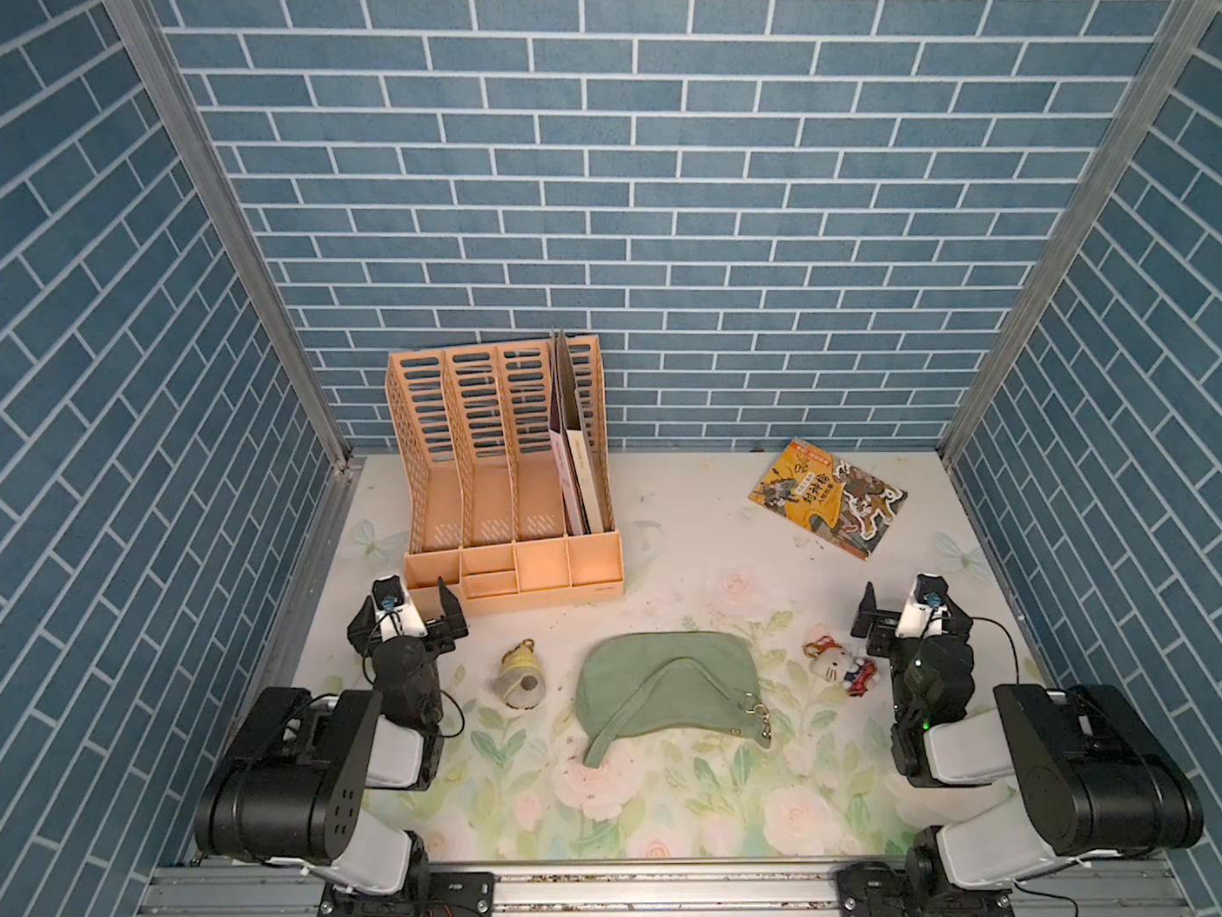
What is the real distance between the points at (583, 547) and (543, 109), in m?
0.595
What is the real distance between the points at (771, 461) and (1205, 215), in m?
0.670
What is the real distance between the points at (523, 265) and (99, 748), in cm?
80.2
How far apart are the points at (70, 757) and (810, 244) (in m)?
1.101
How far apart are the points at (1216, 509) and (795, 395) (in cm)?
60.7
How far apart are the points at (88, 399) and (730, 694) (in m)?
0.839
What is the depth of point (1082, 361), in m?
0.924
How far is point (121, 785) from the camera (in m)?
0.722
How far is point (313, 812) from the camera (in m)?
0.443
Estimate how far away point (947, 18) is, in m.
0.743
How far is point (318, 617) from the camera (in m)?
1.010
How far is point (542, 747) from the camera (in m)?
0.877
